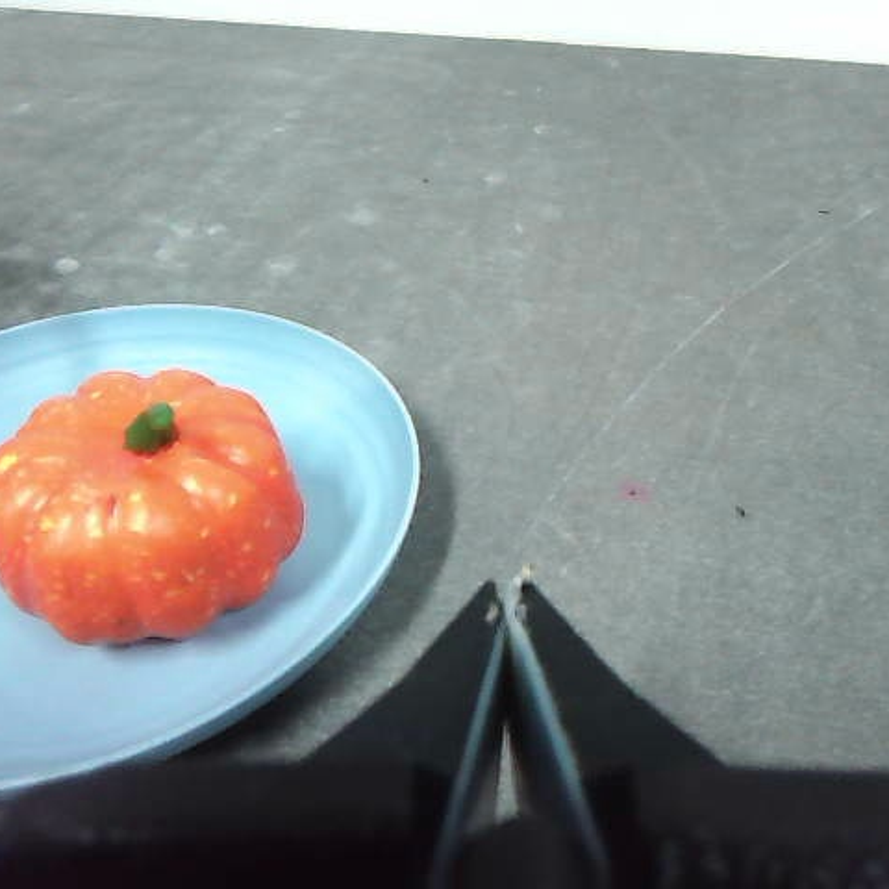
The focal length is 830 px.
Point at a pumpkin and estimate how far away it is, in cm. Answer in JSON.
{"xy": [141, 506], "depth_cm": 20.4}
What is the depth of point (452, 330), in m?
0.366
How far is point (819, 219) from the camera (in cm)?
45.1
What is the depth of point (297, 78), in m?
0.611
